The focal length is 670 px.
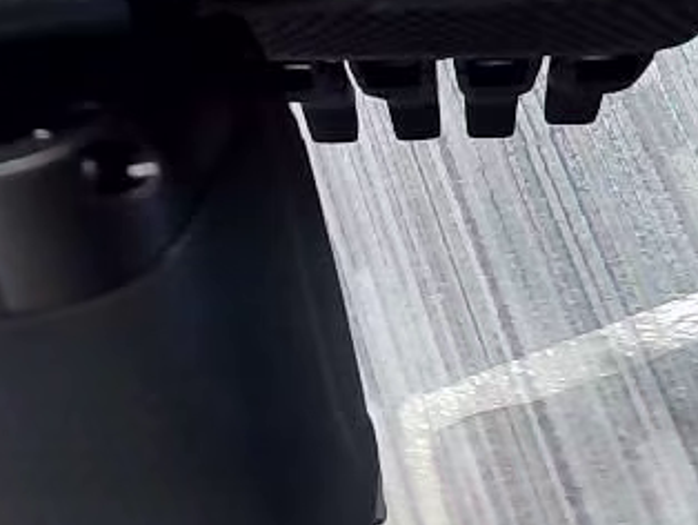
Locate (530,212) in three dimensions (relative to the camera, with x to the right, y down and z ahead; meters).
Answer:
(0.169, -0.046, 0.598)

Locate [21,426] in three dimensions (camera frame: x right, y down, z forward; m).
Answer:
(-0.024, 0.012, 0.054)

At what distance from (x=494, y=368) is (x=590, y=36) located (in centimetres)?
55.5

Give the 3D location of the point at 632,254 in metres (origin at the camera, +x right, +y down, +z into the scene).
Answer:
(0.244, -0.007, 0.546)

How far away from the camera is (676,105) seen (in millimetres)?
541

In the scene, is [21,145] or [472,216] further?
[472,216]

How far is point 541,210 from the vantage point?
0.59m

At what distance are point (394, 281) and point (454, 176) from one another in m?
0.12

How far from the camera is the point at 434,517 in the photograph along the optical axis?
0.61 metres

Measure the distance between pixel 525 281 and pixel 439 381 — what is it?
0.12 m

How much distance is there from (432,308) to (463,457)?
13.7 cm

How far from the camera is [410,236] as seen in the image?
2.157ft

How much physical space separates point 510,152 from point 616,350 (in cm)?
20.6

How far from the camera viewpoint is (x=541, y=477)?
1.849ft

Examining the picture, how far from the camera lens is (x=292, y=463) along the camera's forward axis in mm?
69

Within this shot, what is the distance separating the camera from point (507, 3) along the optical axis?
6.0 cm

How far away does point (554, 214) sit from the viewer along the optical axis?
0.58m

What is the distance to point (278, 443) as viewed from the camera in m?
0.07

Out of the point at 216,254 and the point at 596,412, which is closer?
the point at 216,254

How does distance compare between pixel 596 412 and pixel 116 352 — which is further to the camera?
pixel 596 412

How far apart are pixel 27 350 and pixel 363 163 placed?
25.72 inches
